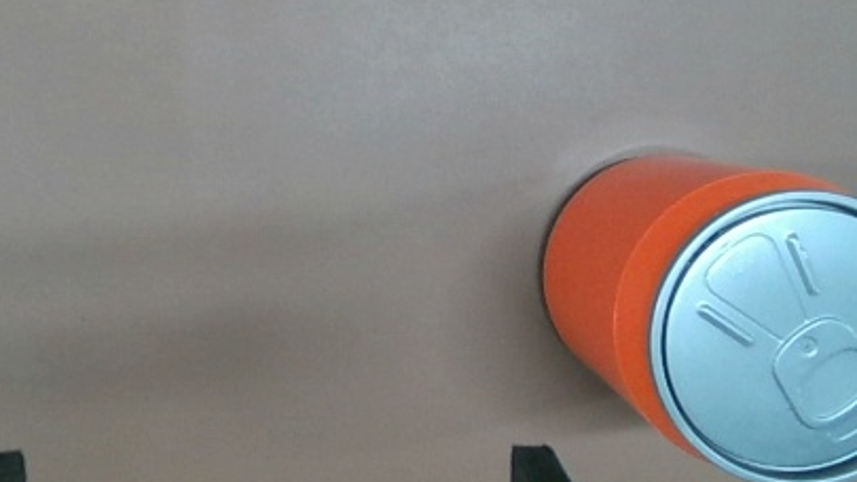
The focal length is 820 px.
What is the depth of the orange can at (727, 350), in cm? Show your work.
Physical size: about 16.6 cm
Edges: (678, 445), (818, 180)
Size in the image = sqrt((818 - 678)^2 + (445 - 180)^2) = 300 px
Depth = focal length * physical size / size in the image = 820 * 16.6 / 300 = 45.4 cm
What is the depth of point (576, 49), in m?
0.635
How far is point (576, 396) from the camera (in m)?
0.650
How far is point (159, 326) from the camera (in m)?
0.653
